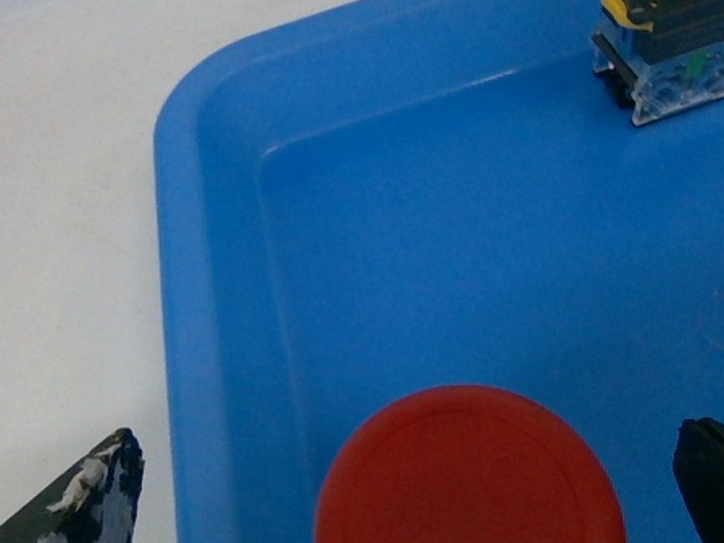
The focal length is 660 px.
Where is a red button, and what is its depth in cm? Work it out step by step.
Location: (471, 534)
Opposite edges: (315, 529), (624, 529)
Size in pixels = 624 - 315 = 309 px
Actual size ~ 3.8 cm
Distance = focal length * actual size / size in pixels = 660 * 3.8 / 309 = 8.1 cm
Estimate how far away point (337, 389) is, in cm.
17.4
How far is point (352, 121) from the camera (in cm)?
22.0
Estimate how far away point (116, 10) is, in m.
0.295
